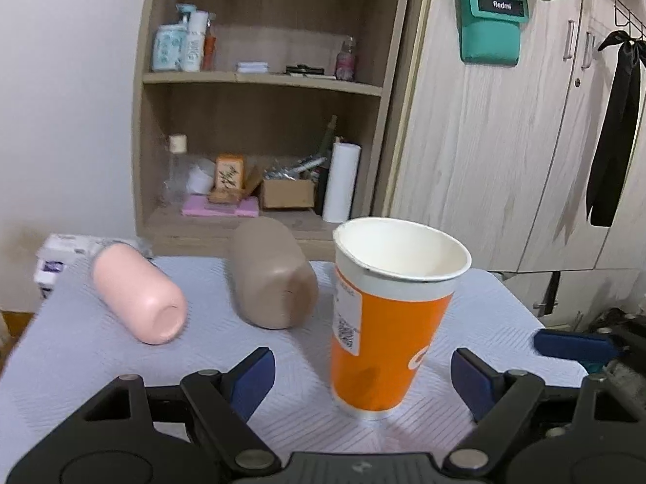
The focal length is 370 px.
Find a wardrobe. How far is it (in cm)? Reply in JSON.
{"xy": [494, 149], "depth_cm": 69.1}
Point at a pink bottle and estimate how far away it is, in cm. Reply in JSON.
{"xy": [144, 299], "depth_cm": 25.6}
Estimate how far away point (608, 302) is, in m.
1.145
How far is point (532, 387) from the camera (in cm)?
8.7
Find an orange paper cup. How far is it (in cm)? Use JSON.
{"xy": [391, 329], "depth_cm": 21.2}
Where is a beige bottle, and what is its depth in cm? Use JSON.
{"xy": [277, 290], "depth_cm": 30.7}
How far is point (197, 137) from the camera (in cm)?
83.3
